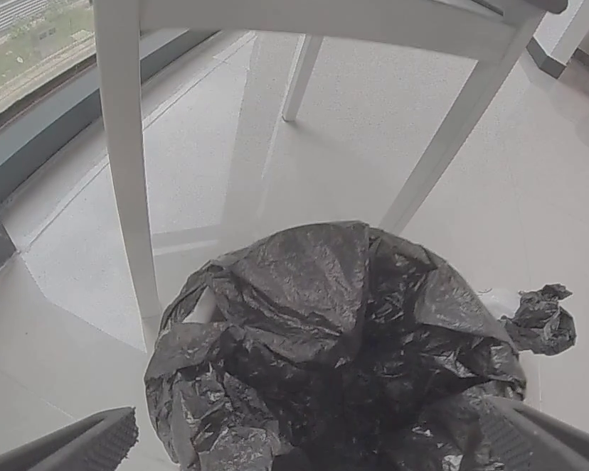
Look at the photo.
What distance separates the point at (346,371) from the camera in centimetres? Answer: 31.5 cm
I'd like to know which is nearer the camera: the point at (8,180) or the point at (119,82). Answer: the point at (119,82)
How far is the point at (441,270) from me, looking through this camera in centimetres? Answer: 28.1 cm
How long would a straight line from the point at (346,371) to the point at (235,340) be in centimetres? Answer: 14.4 cm
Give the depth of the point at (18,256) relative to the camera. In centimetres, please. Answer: 43.8 cm
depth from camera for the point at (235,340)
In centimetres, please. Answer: 21.1 cm
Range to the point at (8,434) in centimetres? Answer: 31.7 cm
